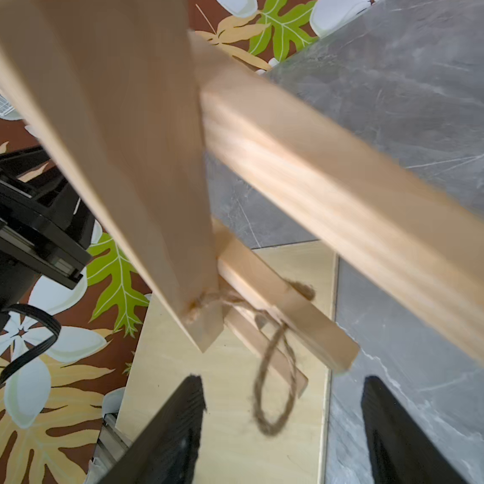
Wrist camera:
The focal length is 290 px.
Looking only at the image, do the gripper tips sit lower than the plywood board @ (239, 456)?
no
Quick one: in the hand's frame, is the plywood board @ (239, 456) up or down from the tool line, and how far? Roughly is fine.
0.29 meters down
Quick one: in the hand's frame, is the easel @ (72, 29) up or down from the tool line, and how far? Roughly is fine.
0.09 meters up
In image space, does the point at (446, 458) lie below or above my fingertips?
below
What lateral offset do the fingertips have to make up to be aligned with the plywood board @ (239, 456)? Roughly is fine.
0.05 meters to the left
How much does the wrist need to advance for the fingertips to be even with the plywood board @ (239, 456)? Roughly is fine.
0.13 meters
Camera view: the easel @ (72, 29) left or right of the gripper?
left
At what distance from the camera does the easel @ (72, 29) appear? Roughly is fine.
0.04 meters
